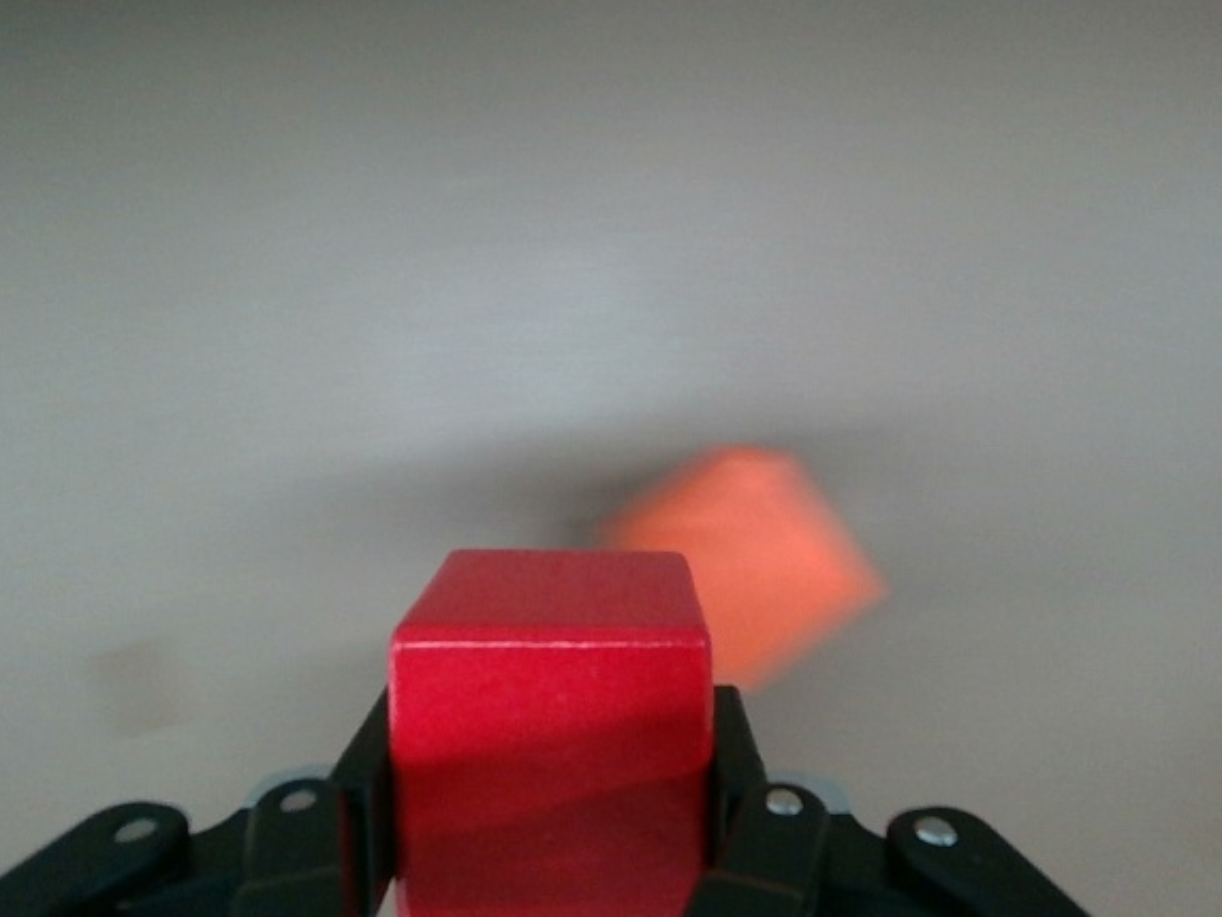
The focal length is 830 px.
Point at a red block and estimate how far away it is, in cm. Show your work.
Pixel: (547, 670)
Opposite edges: (392, 734), (710, 734)
Span in pixels = 710 - 392 = 318 px
Physical span ≈ 5.0 cm
Distance from the camera = focal length · physical span / span in pixels = 830 · 5.0 / 318 = 13.1 cm
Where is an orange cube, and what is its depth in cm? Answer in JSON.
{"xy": [780, 573], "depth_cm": 22.7}
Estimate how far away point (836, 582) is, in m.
0.228
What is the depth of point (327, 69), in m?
0.267
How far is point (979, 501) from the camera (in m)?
0.277
